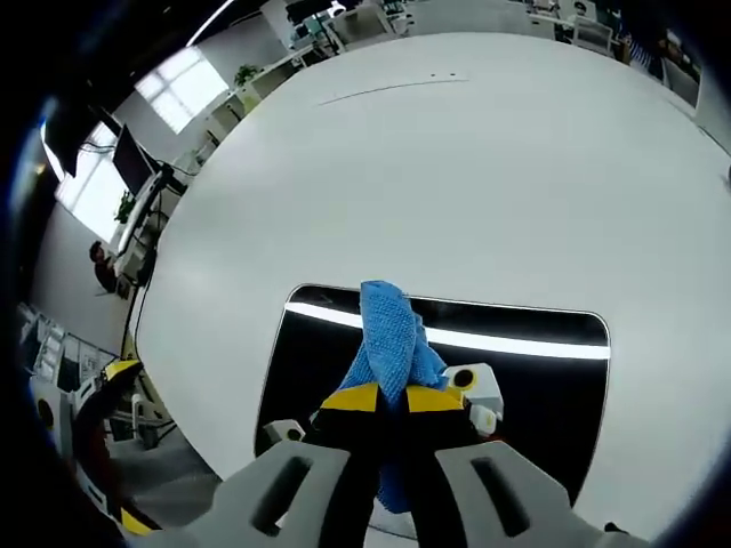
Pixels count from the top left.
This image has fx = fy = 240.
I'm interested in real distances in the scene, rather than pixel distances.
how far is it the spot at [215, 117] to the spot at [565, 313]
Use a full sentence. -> The vector from the spot at [215, 117] to the spot at [565, 313] has a length of 547 centimeters.
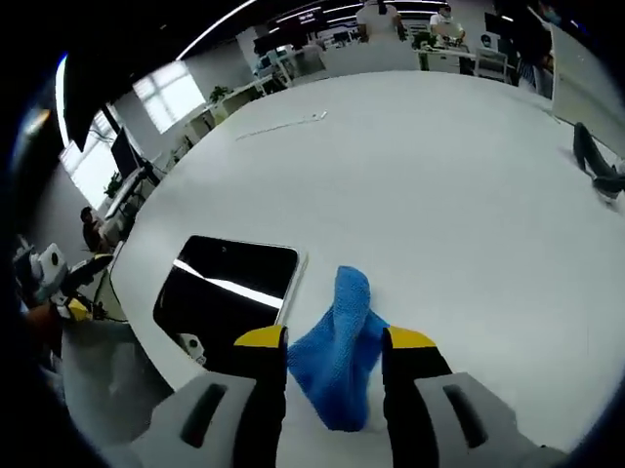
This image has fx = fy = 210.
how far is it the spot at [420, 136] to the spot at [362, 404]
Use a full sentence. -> The vector from the spot at [420, 136] to the spot at [362, 404] has a length of 38 centimeters.
